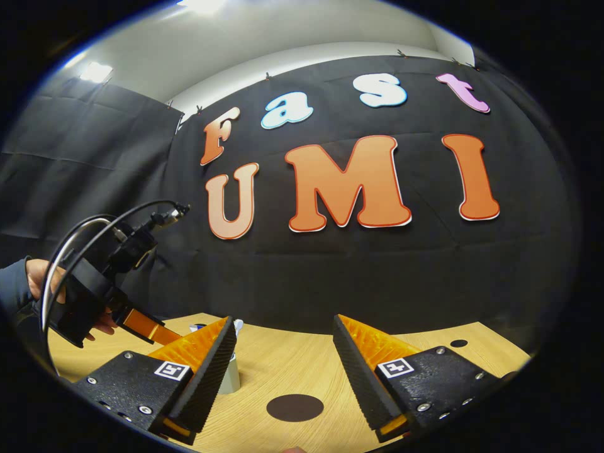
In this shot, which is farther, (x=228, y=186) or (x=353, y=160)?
(x=228, y=186)

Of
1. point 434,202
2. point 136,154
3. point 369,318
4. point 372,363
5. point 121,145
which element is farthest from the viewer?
point 136,154

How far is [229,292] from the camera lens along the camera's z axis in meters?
0.695

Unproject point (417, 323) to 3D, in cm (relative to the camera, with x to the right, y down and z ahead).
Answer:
(33.7, 30.2, 44.6)

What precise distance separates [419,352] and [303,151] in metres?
0.634

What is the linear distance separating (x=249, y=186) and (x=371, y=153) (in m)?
0.423

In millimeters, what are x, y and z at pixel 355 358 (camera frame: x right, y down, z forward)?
(31, 80, 85)

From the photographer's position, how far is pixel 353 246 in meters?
0.531

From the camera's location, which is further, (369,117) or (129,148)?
(129,148)

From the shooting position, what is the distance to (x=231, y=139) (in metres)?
0.769

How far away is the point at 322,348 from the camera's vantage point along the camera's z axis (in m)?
0.466

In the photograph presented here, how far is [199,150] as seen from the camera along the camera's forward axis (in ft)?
2.828

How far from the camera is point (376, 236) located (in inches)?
19.90

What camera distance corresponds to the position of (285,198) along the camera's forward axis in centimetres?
61.8

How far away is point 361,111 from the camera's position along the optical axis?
0.544 metres

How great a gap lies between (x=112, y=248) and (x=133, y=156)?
20.52 inches

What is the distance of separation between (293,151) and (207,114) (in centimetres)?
71.7

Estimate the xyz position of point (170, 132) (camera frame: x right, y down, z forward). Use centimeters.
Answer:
(-74.6, -64.0, 88.4)

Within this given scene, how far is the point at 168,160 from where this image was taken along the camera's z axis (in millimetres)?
880

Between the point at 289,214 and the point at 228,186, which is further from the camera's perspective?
the point at 228,186

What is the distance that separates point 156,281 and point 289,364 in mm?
767

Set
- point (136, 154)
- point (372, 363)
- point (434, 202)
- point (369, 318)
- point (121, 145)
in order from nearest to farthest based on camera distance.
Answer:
point (372, 363) → point (434, 202) → point (369, 318) → point (121, 145) → point (136, 154)

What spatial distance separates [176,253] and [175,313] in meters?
0.326
